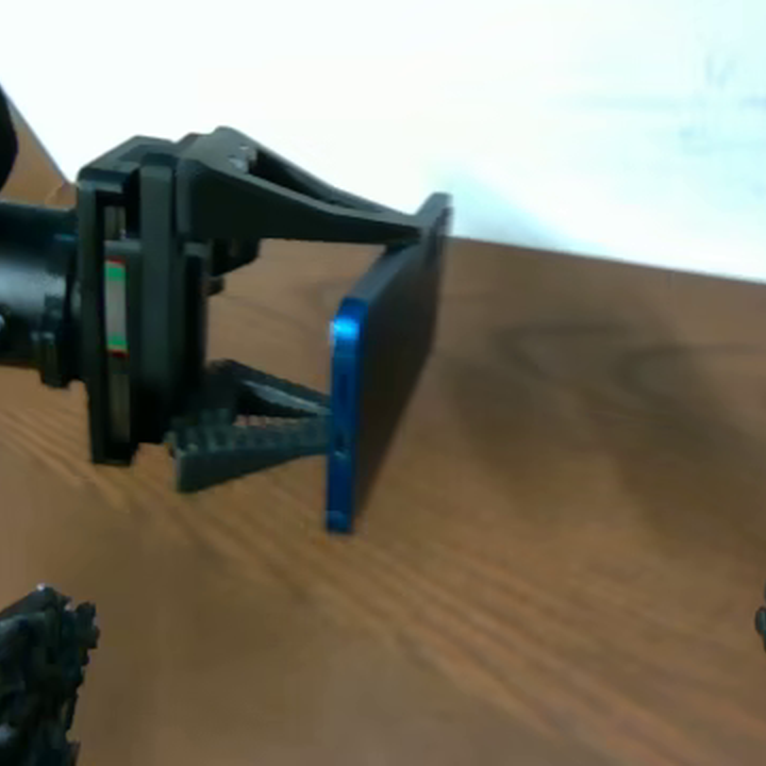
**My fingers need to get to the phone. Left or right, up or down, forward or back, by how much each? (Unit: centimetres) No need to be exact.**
left 0 centimeters / up 1 centimeter / forward 12 centimeters

